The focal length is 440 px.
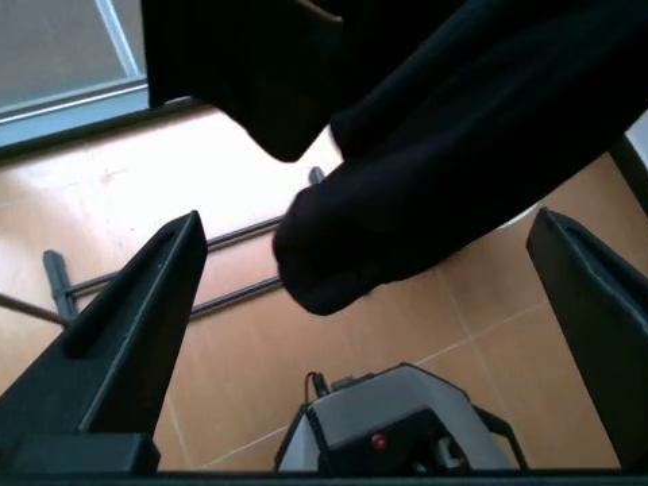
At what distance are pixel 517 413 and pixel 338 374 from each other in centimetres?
59.6

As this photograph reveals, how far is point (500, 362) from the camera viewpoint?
137.3 centimetres

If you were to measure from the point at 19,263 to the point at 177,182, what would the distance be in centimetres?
44.3

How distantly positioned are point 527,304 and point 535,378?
239 mm

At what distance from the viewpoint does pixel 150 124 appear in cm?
128.2

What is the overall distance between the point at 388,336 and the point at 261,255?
1.466ft

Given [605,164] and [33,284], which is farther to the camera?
[605,164]

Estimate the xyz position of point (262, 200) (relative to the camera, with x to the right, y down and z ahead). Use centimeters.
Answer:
(-18.1, -12.5, 129.9)

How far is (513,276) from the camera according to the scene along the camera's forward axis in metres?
1.45

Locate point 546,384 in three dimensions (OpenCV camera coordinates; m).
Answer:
(0.718, 0.457, 1.392)

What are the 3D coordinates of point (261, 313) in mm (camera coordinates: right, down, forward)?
(-178, 200, 1246)

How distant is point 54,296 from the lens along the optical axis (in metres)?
1.12

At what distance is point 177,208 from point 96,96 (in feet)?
1.21

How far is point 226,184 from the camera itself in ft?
4.23

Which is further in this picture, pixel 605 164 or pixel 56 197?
pixel 605 164

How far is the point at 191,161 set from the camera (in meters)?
1.28

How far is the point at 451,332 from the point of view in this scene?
135.9cm

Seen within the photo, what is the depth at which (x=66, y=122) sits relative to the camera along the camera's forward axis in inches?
46.27

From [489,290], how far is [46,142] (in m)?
1.36

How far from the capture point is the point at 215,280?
123.2cm
